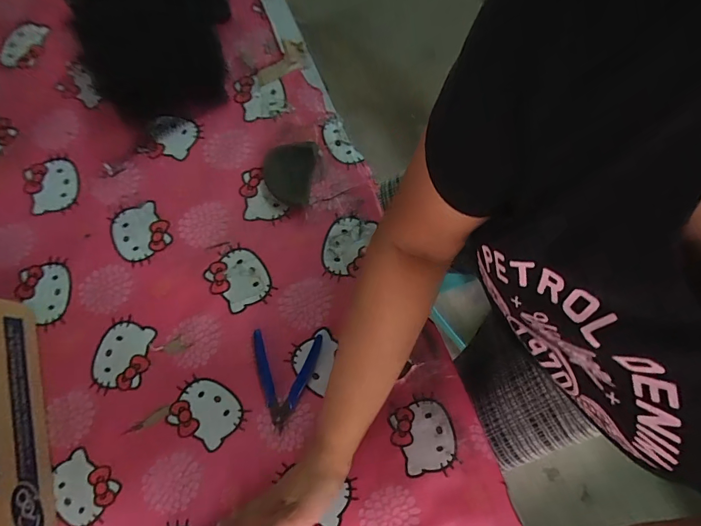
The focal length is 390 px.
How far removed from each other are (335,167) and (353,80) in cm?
79.3

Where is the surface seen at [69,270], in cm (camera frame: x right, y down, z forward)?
(-36.7, 1.0, 51.5)

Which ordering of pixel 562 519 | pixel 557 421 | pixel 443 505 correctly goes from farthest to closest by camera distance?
pixel 562 519 > pixel 557 421 > pixel 443 505

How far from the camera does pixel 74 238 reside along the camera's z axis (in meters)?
0.528

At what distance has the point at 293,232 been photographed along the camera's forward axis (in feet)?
1.745

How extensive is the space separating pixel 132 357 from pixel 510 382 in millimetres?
486

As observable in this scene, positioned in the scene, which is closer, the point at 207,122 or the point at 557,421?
the point at 557,421

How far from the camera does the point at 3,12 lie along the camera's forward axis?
2.026 feet

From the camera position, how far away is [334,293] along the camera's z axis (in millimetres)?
511

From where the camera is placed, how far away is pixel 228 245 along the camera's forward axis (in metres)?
0.526

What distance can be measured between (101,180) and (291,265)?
0.962 feet

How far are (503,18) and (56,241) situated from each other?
1.897 feet

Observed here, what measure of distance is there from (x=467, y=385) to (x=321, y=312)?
23.4cm

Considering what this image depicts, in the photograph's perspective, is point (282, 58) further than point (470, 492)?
Yes

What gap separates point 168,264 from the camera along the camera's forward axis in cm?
51.7

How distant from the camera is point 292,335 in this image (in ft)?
1.635

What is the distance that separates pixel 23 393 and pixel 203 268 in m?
0.241

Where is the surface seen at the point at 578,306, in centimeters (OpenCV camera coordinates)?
(14.8, 2.9, 25.6)

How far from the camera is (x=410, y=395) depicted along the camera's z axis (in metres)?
0.478

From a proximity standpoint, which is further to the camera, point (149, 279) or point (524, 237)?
point (149, 279)

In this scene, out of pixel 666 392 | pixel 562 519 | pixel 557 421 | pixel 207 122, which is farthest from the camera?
pixel 562 519

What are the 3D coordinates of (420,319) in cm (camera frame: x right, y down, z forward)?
(7.0, 5.7, 39.8)

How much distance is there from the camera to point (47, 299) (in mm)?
507
